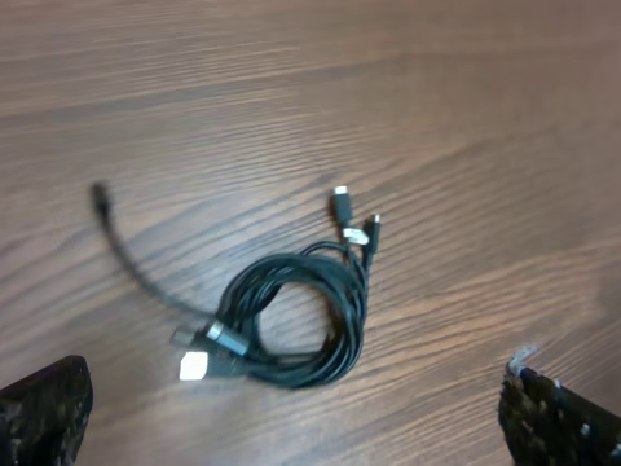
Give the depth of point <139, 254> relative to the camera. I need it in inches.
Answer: 11.5 inches.
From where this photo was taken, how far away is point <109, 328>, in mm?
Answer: 275 millimetres.
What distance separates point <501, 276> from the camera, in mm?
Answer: 377 millimetres.
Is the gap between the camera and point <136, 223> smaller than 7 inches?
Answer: No.
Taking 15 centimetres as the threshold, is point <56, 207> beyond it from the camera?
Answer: Yes.
